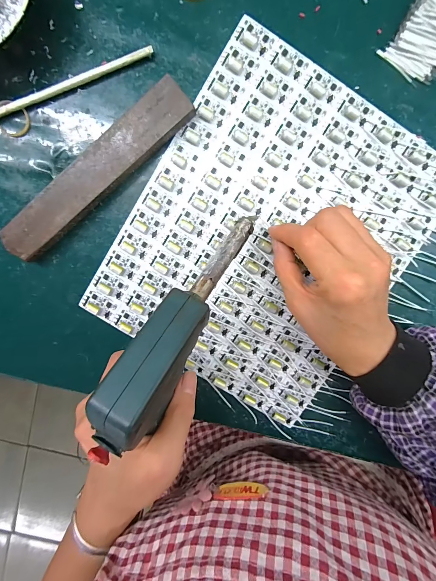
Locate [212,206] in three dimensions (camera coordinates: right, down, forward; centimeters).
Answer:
(-0.5, -7.6, 25.0)

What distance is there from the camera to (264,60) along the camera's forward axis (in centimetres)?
22.8

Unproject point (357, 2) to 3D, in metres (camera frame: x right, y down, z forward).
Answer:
(0.115, -0.239, 0.221)

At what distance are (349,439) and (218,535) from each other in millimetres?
173

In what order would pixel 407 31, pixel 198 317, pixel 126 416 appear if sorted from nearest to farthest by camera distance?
1. pixel 126 416
2. pixel 198 317
3. pixel 407 31

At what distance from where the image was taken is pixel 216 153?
243mm

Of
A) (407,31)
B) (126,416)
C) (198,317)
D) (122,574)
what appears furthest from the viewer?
(407,31)

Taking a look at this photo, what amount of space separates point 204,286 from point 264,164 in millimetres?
135

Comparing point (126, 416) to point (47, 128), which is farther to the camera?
point (47, 128)

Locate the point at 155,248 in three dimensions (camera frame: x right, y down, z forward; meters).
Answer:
(-0.058, -0.039, 0.258)

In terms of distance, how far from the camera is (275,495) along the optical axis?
0.705 ft

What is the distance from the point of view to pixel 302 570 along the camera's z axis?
17.0 cm

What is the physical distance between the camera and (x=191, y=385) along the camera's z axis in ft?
0.70

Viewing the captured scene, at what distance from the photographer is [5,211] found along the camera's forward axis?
0.824 feet

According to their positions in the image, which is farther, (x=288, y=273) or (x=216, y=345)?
(x=216, y=345)

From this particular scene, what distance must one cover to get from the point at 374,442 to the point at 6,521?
66.95 inches

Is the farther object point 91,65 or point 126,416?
point 91,65

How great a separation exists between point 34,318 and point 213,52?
11.47 inches

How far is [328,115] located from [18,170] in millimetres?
276

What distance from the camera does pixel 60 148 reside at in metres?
0.24

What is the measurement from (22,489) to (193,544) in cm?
151.0

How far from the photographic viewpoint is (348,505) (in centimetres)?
21.2

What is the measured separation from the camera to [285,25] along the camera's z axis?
0.22 meters
